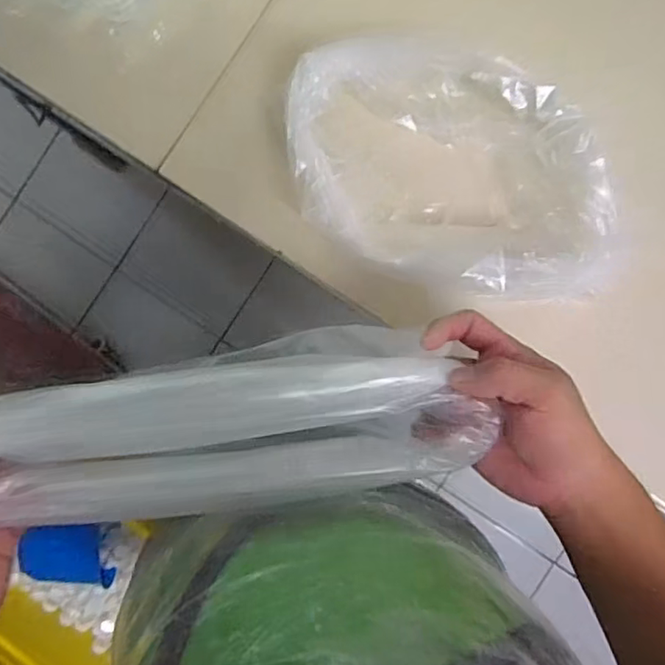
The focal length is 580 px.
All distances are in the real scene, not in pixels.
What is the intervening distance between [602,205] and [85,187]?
3.897 ft

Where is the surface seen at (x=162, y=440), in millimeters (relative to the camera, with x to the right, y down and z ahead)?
(-108, 68, 366)

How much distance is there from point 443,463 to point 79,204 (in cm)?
123.0

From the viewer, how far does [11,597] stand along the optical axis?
3.096 ft

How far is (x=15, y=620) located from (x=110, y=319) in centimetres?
64.2

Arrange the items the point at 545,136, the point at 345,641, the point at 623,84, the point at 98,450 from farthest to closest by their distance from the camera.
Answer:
the point at 623,84 → the point at 545,136 → the point at 98,450 → the point at 345,641

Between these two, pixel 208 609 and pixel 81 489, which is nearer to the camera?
pixel 208 609

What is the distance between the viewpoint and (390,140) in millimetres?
545

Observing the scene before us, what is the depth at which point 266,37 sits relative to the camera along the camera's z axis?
1.820 ft

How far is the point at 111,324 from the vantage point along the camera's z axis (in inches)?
52.90

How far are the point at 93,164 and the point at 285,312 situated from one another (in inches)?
21.53

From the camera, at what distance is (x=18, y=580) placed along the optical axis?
96.6 centimetres

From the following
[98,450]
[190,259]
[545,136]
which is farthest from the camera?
[190,259]

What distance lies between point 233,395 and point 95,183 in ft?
3.736

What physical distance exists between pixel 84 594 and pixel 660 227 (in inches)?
43.83

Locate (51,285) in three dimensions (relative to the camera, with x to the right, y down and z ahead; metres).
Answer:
(-0.649, -0.108, 1.335)

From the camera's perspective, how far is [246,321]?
132.3 cm

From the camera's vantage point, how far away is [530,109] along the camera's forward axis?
0.460m

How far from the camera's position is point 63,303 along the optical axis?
1.330 meters

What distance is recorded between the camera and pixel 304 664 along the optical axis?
0.881ft

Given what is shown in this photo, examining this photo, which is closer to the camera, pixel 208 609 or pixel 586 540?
pixel 208 609

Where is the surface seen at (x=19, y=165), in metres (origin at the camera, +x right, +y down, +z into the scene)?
(-0.716, -0.381, 1.325)

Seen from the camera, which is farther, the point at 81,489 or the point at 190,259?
the point at 190,259
